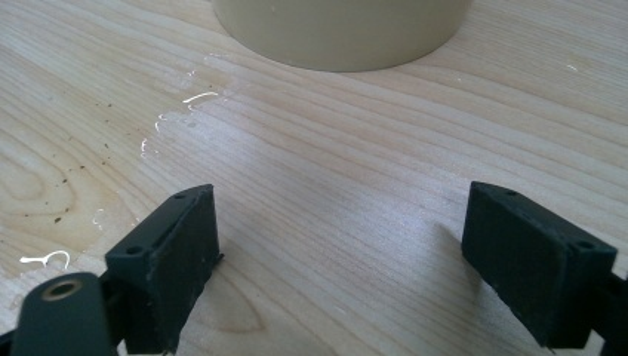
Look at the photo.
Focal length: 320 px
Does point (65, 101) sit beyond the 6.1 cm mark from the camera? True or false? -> True
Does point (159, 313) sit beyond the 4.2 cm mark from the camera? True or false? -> True
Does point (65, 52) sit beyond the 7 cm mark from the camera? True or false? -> True
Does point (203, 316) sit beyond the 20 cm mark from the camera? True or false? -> False
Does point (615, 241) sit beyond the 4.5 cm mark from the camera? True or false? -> True
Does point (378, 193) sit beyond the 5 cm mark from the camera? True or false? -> True
